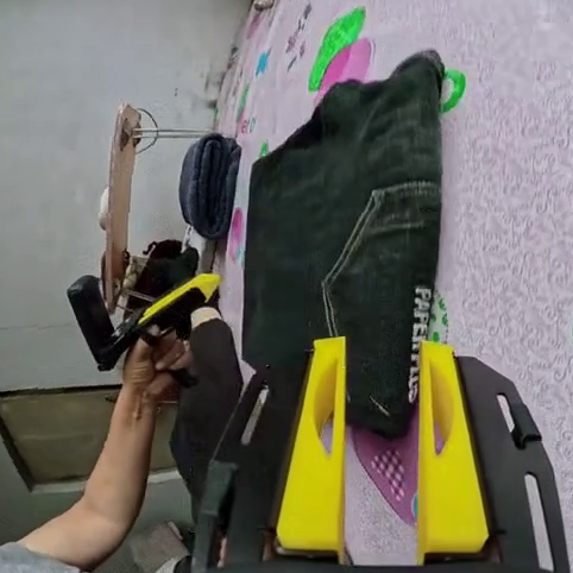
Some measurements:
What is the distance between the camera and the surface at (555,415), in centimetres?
11.6

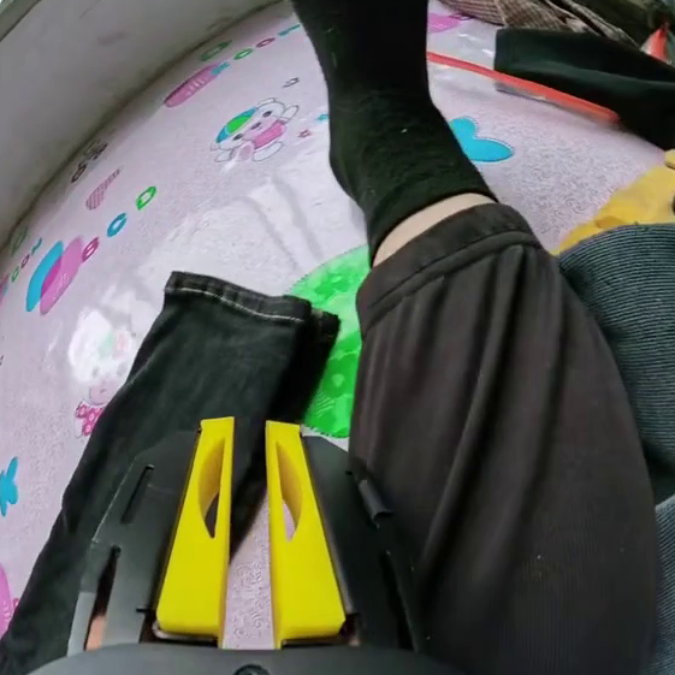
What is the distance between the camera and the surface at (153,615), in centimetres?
4.2

